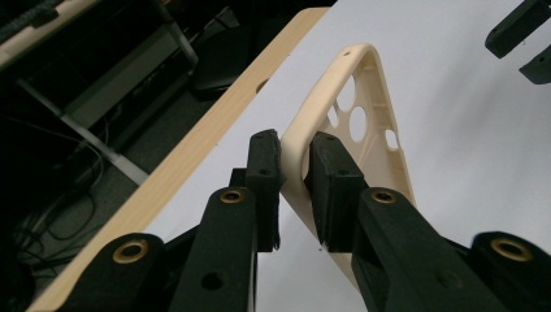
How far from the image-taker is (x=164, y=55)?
5.340 ft

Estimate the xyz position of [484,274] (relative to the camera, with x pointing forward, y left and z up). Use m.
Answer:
(0.059, -0.044, -0.025)

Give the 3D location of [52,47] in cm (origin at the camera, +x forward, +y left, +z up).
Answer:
(79.2, 63.1, 30.8)

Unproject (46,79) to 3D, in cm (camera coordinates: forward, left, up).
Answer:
(142.1, 116.5, 38.8)

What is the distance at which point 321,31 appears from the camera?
49.4cm

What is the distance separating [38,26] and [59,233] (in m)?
0.970

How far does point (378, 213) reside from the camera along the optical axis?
0.224 ft

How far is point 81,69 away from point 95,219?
860 millimetres

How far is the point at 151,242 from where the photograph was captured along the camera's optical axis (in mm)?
64

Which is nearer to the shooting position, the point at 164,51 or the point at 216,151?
the point at 216,151

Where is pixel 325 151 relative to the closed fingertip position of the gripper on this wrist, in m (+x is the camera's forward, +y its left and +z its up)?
(-0.018, -0.007, 0.004)

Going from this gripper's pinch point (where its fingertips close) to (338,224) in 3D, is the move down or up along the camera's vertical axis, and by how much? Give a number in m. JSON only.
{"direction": "down", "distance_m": 0.018}

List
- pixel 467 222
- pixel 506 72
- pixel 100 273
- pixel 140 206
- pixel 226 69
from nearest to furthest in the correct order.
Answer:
pixel 100 273 → pixel 467 222 → pixel 506 72 → pixel 140 206 → pixel 226 69

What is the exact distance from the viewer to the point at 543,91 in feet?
0.943

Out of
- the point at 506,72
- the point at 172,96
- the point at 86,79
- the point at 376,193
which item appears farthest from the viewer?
the point at 172,96

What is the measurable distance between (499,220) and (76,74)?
1818 millimetres

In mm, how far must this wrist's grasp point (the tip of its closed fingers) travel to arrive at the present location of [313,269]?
182

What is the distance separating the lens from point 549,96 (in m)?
0.282

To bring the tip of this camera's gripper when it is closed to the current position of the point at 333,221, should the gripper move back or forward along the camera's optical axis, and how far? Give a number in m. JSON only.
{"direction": "back", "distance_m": 0.028}

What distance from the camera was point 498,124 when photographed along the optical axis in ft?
0.929

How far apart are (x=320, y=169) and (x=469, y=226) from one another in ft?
0.714

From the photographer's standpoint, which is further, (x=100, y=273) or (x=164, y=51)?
(x=164, y=51)

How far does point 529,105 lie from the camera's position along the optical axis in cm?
28.4

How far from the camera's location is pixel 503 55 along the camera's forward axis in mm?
224

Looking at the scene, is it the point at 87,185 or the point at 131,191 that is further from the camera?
the point at 87,185

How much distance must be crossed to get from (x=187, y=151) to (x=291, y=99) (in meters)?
0.186

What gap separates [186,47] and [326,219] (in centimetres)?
178.4
